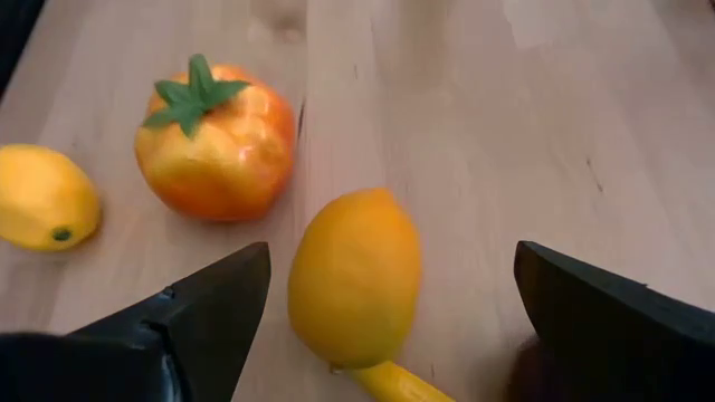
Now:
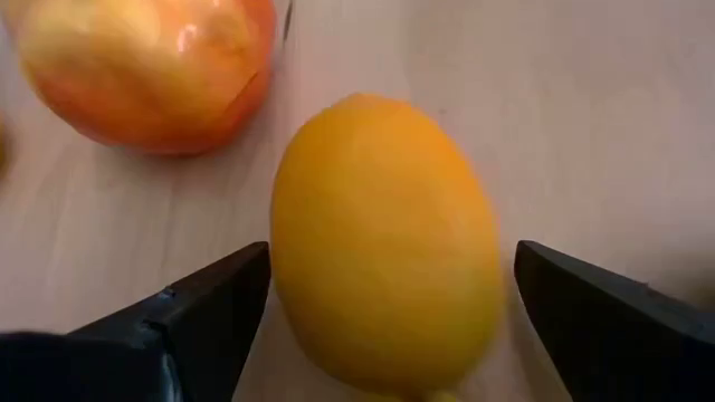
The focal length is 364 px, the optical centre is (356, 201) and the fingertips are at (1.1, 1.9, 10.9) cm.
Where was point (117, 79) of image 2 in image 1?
[205, 182]
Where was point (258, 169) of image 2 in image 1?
[282, 230]
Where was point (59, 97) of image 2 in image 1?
[167, 193]
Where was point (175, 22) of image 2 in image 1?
[240, 147]
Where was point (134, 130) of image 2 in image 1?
[208, 209]
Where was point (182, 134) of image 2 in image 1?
[236, 209]
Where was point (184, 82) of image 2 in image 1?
[243, 181]
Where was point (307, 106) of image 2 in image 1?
[315, 187]
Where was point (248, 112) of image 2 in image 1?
[277, 194]
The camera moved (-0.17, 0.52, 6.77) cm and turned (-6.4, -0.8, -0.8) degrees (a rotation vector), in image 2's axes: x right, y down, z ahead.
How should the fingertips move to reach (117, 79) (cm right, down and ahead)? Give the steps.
Match in image 1: (205, 182)
Lens distortion: small
Corrected for the turn = (205, 182) rotated by (6.4, 0.8, 0.8) degrees = (210, 139)
Shift in x = 210 − 117 = 93 px
Pixels from centre = 210 − 356 = -146 px
Depth = (focal length × move right − pixels from centre × move ahead) / shift = (364 × (-0.17) − (-146) × 6.77) / 93 = (-61.88 − (-988.42)) / 93 = 926.54 / 93 = 10.0 cm
Right of the camera = (x − centre x) × depth / focal length = (117 − 356) × 10.0 / 364 = -6.6 cm
Down from the camera = (y − centre y) × depth / focal length = (79 − 201) × 10.0 / 364 = -3.4 cm
From the fingertips = (right, down, depth) − fingertips = (-6.6, -3.4, 10.0) − (1.1, 1.9, 10.9) = (-7.7, -5.3, -0.9) cm
Would closing now pinch that exact spot? no
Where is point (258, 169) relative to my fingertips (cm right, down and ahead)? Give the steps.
Match in image 1: (282, 230)
Lens distortion: small
Corrected for the turn = (282, 230) rotated by (6.4, 0.8, 0.8) degrees = (287, 188)
Shift in x = 287 − 258 = 29 px
Pixels from centre = 287 − 356 = -69 px
Depth = (focal length × move right − pixels from centre × move ahead) / shift = (364 × (-0.17) − (-69) × 6.77) / 29 = (-61.88 − (-467.13)) / 29 = 405.25 / 29 = 14.0 cm
Right of the camera = (x − centre x) × depth / focal length = (258 − 356) × 14.0 / 364 = -3.8 cm
Down from the camera = (y − centre y) × depth / focal length = (169 − 201) × 14.0 / 364 = -1.2 cm
From the fingertips = (right, down, depth) − fingertips = (-3.8, -1.2, 14.0) − (1.1, 1.9, 10.9) = (-4.9, -3.1, 3.1) cm
Would closing now pinch that exact spot? no
